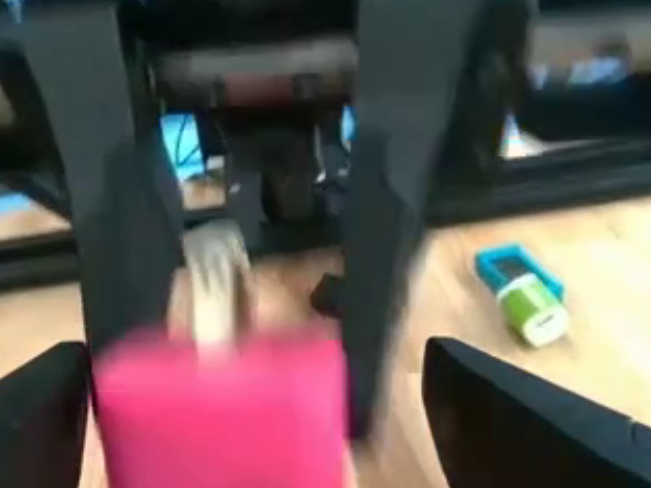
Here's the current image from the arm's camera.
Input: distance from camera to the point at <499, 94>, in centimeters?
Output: Approximately 14.1 centimeters
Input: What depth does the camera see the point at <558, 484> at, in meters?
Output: Approximately 0.079 meters
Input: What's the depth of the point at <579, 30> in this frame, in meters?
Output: Approximately 0.146 meters
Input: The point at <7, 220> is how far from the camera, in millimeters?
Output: Approximately 661 millimeters
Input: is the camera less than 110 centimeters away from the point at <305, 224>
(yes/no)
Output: Yes
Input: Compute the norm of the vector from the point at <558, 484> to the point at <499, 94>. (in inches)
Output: Approximately 3.3 inches
